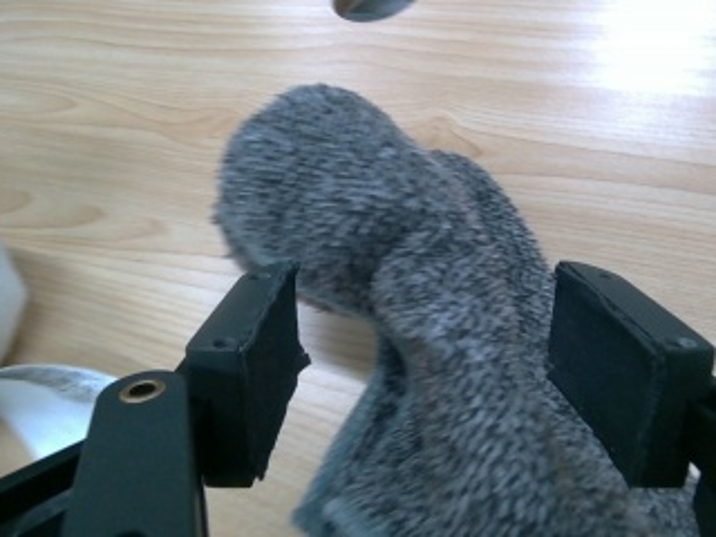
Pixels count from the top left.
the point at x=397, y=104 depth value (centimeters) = 21.9
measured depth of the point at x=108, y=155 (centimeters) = 25.3
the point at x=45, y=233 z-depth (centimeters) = 23.8
